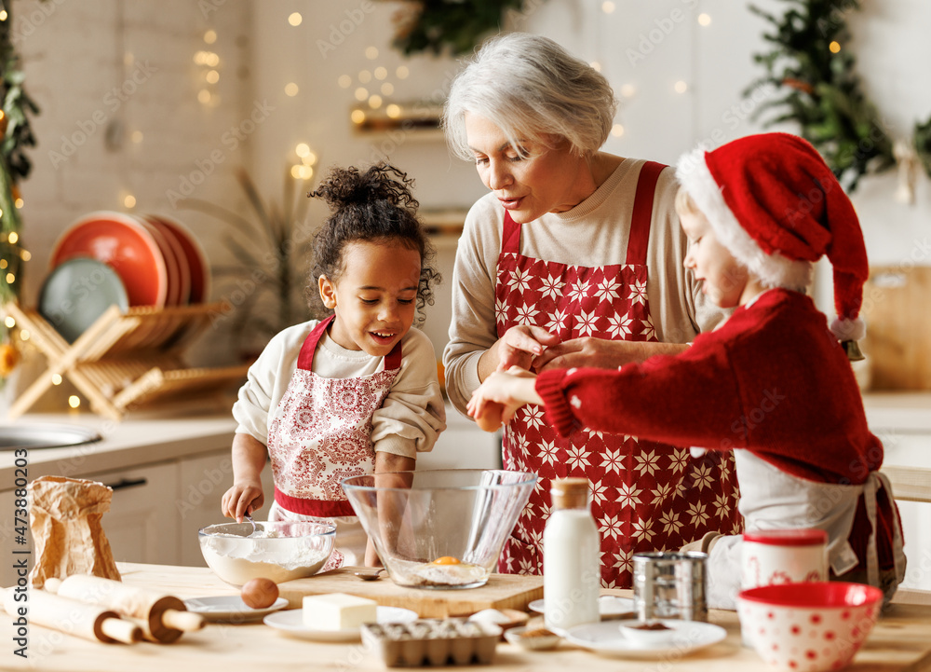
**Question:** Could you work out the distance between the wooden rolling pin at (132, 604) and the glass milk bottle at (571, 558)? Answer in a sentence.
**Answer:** Between the wooden rolling pin at (132, 604) and the glass milk bottle at (571, 558), the distance is 0.57 metres.

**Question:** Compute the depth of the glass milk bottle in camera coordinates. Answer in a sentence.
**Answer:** Along the camera's viewing axis, the glass milk bottle is 2.03 metres out.

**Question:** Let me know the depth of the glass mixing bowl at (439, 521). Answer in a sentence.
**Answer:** In this image, the depth of the glass mixing bowl at (439, 521) is roughly 2.16 metres.

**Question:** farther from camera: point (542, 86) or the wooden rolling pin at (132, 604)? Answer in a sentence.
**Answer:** Of the pair point (542, 86) and the wooden rolling pin at (132, 604), the one farther out is point (542, 86).

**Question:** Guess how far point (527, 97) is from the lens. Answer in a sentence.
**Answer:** The depth at point (527, 97) is 2.46 metres.

